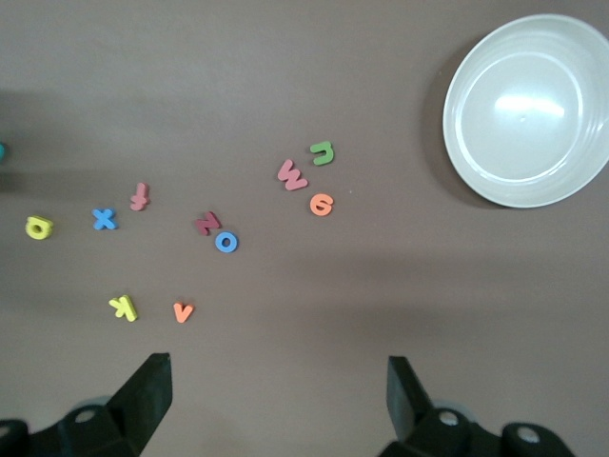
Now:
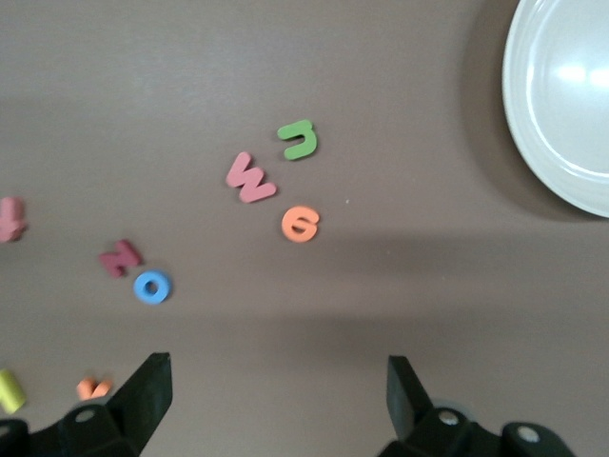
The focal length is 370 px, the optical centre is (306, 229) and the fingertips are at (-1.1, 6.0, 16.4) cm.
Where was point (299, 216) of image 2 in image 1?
[321, 200]
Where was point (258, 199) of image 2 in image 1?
[296, 188]
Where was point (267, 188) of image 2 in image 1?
[302, 182]
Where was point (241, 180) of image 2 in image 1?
[286, 176]
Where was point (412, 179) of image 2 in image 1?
[391, 179]
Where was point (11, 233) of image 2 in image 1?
[142, 205]
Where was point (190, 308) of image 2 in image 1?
[249, 257]
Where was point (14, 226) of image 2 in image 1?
[144, 200]
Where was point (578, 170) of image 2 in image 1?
[490, 176]
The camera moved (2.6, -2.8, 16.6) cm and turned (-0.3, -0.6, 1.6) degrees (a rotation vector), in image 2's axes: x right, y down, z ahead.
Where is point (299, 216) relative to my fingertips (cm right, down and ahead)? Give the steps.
In image 1: (321, 200)
Lens distortion: small
With the camera's turn undone = (321, 200) rotated by (0.3, 0.6, -1.6) degrees = (324, 198)
Parallax in x = 324 - 299 = 25 px
Pixels from centre = 324 - 306 = 18 px
Depth = (focal length · move right - pixels from centre · move ahead) / parallax = (370 · 2.6 - 18 · 16.6) / 25 = (962 - 298.8) / 25 = 663.2 / 25 = 26.5 cm
Right of the camera = (x - centre x) · depth / focal length = (299 - 306) · 26.5 / 370 = -0.5 cm
Down from the camera = (y - centre y) · depth / focal length = (216 - 229) · 26.5 / 370 = -0.9 cm
From the fingertips = (right, down, depth) - fingertips = (-0.5, -0.9, 26.5) - (-1.1, 6.0, 16.4) = (0.6, -6.9, 10.1) cm
Would the fingertips close on that exact spot? no
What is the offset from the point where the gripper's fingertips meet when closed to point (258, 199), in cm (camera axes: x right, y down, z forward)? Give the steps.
In image 1: (296, 188)
Lens distortion: small
With the camera's turn undone = (296, 188) rotated by (0.3, 0.6, -1.6) degrees = (299, 186)
Parallax in x = 299 - 258 = 41 px
Pixels from centre = 299 - 306 = -7 px
Depth = (focal length · move right - pixels from centre · move ahead) / parallax = (370 · 2.6 - (-7) · 16.6) / 41 = (962 - (-116.2)) / 41 = 1078.2 / 41 = 26.3 cm
Right of the camera = (x - centre x) · depth / focal length = (258 - 306) · 26.3 / 370 = -3.4 cm
Down from the camera = (y - centre y) · depth / focal length = (199 - 229) · 26.3 / 370 = -2.1 cm
From the fingertips = (right, down, depth) - fingertips = (-3.4, -2.1, 26.3) - (-1.1, 6.0, 16.4) = (-2.3, -8.1, 9.9) cm
Would the fingertips close on that exact spot? no
